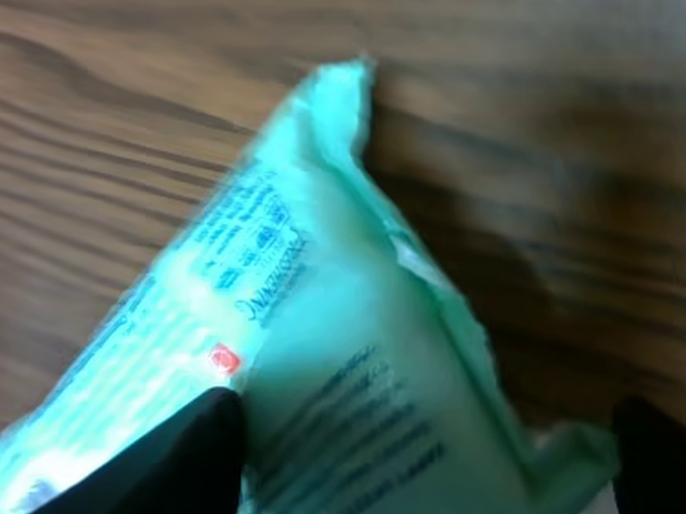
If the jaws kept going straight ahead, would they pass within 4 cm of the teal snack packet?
Yes
